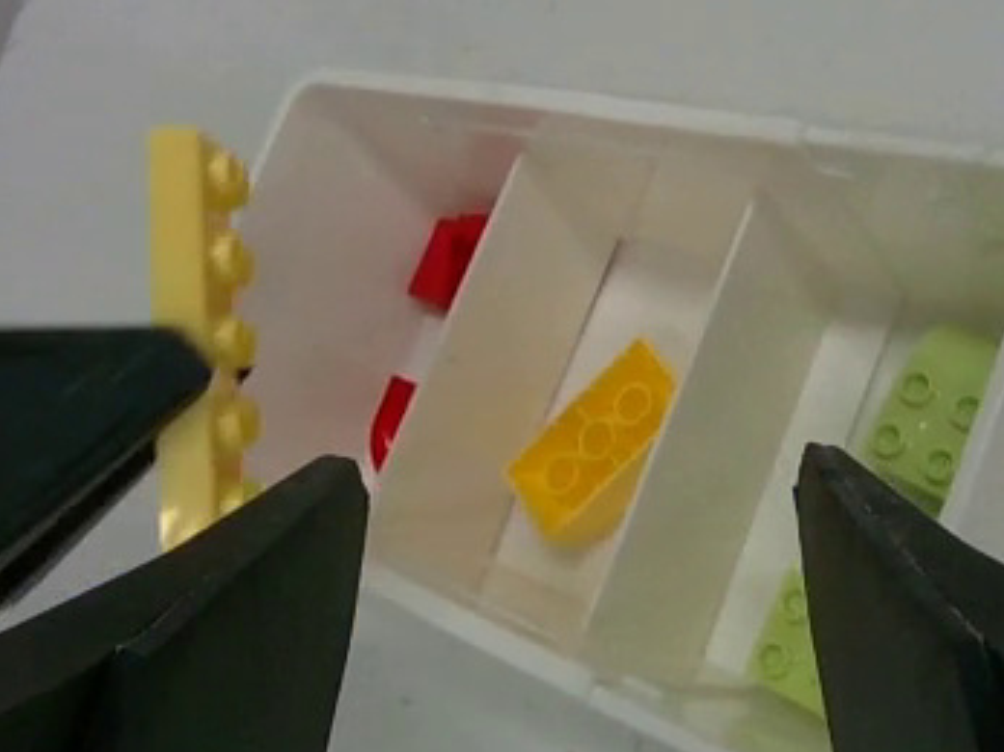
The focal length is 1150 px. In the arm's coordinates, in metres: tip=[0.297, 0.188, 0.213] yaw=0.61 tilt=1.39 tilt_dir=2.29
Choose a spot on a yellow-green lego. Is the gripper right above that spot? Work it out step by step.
Yellow-green lego: pixel (924, 420)
Going straight down, the gripper lands at: (990, 696)
Error right in the picture ≈ 0.000 m
Error up in the picture ≈ 0.068 m
Picture right, in the arm's axes = (cos(yaw), sin(yaw)) = (cos(0.61), sin(0.61)) = (0.820, 0.573)
Picture up, in the arm's axes = (-sin(yaw), cos(yaw)) = (-0.573, 0.820)
Move = error right × picture right + error up × picture up = 0.000 × (0.820, 0.573) + 0.068 × (-0.573, 0.820) = (-0.039, 0.056) m
Goal = tip + move = (0.297, 0.188) + (-0.039, 0.056) = (0.258, 0.244) m
Length of the move = √((-0.039)² + 0.056²) = 0.068 m
Lined up (within 0.02 m)? 0.068 ≥ 0.02, so no
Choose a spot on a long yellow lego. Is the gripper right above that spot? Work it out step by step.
Long yellow lego: pixel (198, 177)
Going straight down, the gripper lands at: (990, 696)
Error right in the picture ≈ -0.077 m
Error up in the picture ≈ 0.071 m
Picture right, in the arm's axes = (cos(yaw), sin(yaw)) = (cos(0.61), sin(0.61)) = (0.820, 0.573)
Picture up, in the arm's axes = (-sin(yaw), cos(yaw)) = (-0.573, 0.820)
Move = error right × picture right + error up × picture up = -0.077 × (0.820, 0.573) + 0.071 × (-0.573, 0.820) = (-0.104, 0.014) m
Goal = tip + move = (0.297, 0.188) + (-0.104, 0.014) = (0.193, 0.202) m
Length of the move = √((-0.104)² + 0.014²) = 0.105 m
Lined up (within 0.02 m)? 0.105 ≥ 0.02, so no
